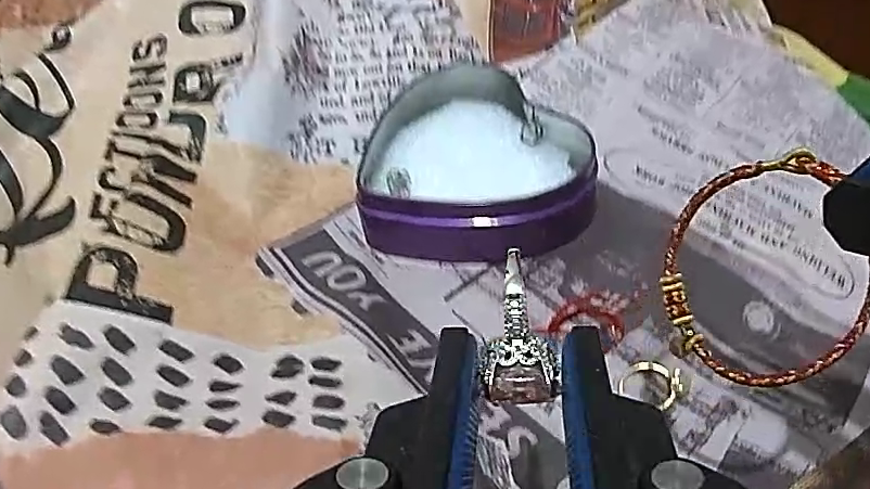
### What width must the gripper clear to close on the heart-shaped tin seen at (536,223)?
approximately 99 mm

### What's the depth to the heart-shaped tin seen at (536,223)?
approximately 263 mm

